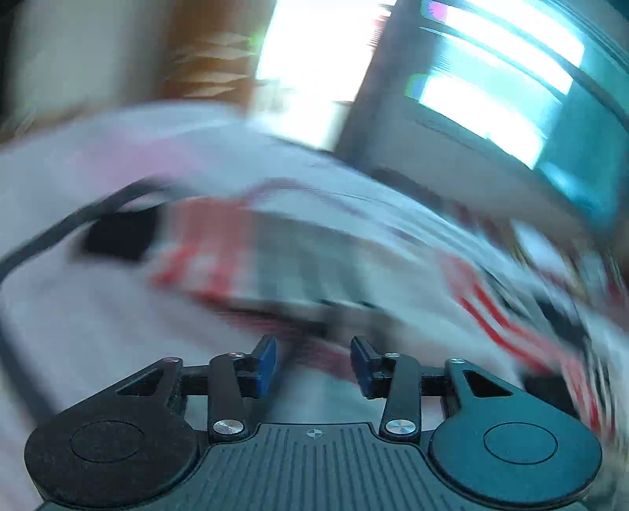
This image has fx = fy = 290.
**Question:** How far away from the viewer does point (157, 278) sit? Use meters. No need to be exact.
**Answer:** 0.18 meters

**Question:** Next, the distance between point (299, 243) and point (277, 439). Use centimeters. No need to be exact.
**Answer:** 21 centimeters

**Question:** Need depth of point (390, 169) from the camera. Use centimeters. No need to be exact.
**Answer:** 174 centimeters

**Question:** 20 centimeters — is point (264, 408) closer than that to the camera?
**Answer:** Yep

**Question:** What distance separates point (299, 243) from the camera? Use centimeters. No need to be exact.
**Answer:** 26 centimeters

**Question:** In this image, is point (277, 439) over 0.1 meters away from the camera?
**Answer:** Nope

